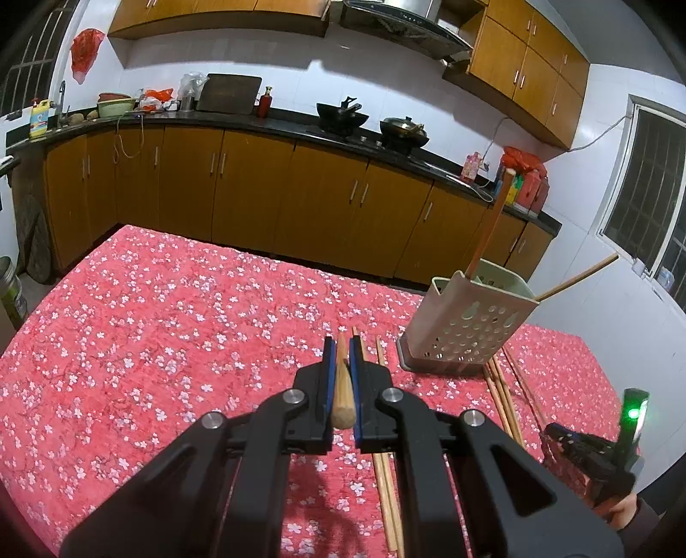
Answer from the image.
the spot at (x=358, y=370) camera distance = 8.7 centimeters.
the spot at (x=403, y=288) depth (from camera) = 169.9 centimeters.
the spot at (x=138, y=271) z-depth = 28.5 centimeters.
camera depth of the spot at (x=214, y=137) = 106.2 centimeters.
which nearer the spot at (x=171, y=276) vs the spot at (x=526, y=137) = The spot at (x=171, y=276).
the spot at (x=523, y=122) range from camera = 142.2 centimeters.
the spot at (x=526, y=137)–the spot at (x=523, y=122) distance = 22.0 centimeters.
